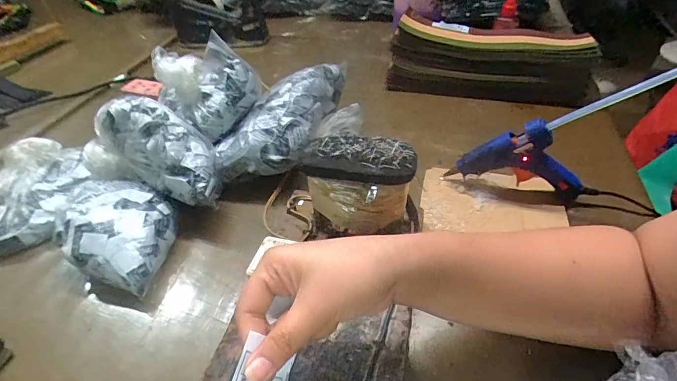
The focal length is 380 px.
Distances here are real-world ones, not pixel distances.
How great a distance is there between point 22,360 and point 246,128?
1.031 ft

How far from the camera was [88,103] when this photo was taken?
716mm

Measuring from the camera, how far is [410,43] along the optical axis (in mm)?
635

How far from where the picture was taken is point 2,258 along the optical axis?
1.439ft

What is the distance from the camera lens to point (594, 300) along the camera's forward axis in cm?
26.7

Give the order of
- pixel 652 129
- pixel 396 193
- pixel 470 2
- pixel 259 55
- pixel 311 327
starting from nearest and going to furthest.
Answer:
pixel 311 327 → pixel 396 193 → pixel 470 2 → pixel 259 55 → pixel 652 129

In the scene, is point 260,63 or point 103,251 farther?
point 260,63

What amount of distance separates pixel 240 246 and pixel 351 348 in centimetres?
18.8

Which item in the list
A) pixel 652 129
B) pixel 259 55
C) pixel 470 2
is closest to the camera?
pixel 470 2

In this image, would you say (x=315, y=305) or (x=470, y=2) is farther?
(x=470, y=2)

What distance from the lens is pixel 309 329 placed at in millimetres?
220

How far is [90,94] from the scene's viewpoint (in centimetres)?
73.0

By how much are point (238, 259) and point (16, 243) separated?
264mm

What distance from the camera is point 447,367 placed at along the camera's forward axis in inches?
12.48

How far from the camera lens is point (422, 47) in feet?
2.065

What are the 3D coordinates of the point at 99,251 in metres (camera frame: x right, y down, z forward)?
(-0.234, 0.060, 0.375)

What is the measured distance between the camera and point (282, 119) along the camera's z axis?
458 millimetres

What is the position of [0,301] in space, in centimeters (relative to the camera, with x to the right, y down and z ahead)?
(-35.4, 11.6, 40.0)

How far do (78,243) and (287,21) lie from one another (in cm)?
87.0

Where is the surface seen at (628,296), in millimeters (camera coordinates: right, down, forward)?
(201, 73, 265)

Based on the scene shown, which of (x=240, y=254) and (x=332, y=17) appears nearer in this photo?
(x=240, y=254)

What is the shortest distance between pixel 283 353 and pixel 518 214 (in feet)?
1.072

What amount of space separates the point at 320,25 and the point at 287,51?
0.114 metres
